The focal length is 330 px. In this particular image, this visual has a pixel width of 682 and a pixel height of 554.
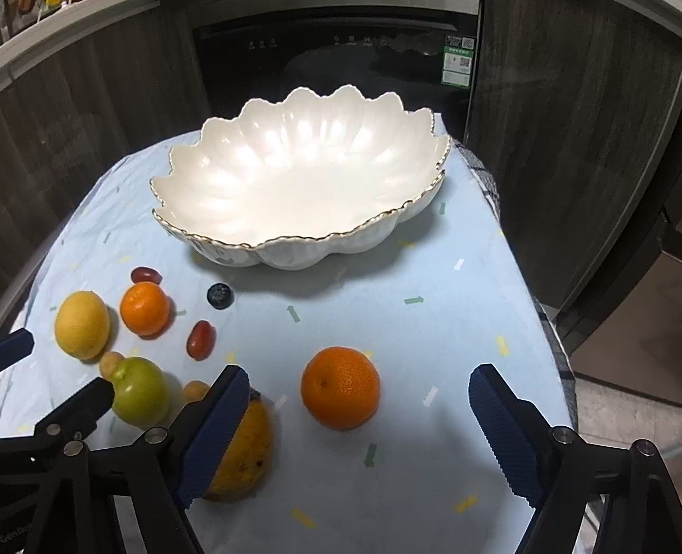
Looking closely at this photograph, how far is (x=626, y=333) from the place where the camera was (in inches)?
17.17

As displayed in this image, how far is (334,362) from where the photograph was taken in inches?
6.88

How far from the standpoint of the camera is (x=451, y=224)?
27.8 cm

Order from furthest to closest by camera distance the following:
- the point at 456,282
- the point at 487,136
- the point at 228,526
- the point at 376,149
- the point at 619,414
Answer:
the point at 619,414
the point at 487,136
the point at 376,149
the point at 456,282
the point at 228,526

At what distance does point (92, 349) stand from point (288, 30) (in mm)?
565

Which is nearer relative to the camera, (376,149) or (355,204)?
(355,204)

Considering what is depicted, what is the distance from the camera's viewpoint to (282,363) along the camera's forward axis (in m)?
0.216

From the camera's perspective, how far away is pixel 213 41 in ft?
1.692

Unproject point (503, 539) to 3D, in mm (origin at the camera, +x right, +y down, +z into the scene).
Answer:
(90, 150, 121)

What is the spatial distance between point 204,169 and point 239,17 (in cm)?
40.1

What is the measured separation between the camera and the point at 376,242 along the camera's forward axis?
8.92 inches

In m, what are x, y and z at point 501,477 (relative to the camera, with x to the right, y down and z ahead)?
(0.093, 0.119, 0.147)

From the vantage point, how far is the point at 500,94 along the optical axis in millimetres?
391

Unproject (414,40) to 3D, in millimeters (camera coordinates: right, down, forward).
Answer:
(106, -360, 386)

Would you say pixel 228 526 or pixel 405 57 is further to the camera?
pixel 405 57

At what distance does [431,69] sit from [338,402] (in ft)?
1.583

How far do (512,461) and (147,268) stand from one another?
31.2cm

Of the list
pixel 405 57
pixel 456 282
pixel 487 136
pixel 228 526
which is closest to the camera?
pixel 228 526

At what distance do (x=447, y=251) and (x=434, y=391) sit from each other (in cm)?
12.1

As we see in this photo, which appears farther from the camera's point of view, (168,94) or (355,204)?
(168,94)

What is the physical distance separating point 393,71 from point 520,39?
0.212 m

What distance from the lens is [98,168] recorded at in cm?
50.3

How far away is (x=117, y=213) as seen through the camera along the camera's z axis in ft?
1.153
